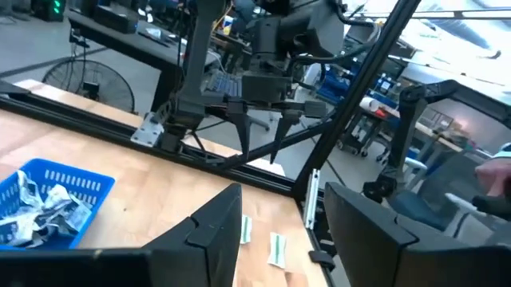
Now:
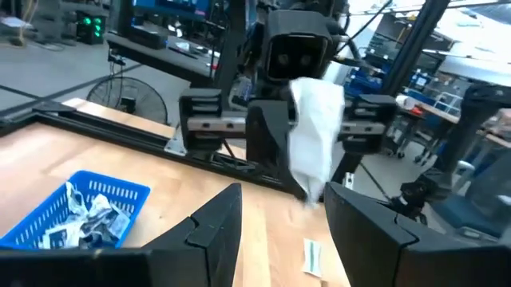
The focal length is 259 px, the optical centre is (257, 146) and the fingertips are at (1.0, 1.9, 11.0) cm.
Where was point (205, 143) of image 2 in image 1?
[175, 134]
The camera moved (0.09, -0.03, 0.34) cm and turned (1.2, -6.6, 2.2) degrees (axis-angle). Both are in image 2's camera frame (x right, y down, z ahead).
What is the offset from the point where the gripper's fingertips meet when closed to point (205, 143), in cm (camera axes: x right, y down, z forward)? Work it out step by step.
Match in image 1: (175, 134)
Lens distortion: small
Without the rotation = (175, 134) rotated by (-1.2, 6.6, -2.2) degrees = (207, 142)
Parallax in x = 207 - 205 = 2 px, too small to triangulate
Depth by eye: about 23.3 cm
Right of the camera = (x - centre x) * depth / focal length = (205 - 257) * 23.3 / 259 = -4.7 cm
Down from the camera = (y - centre y) * depth / focal length = (143 - 146) * 23.3 / 259 = -0.3 cm
Offset = (right, down, depth) - fingertips = (-4.7, -0.3, 23.3) - (1.0, 1.9, 11.0) = (-5.7, -2.2, 12.3) cm
If I closed now, would that point be between the fingertips? no
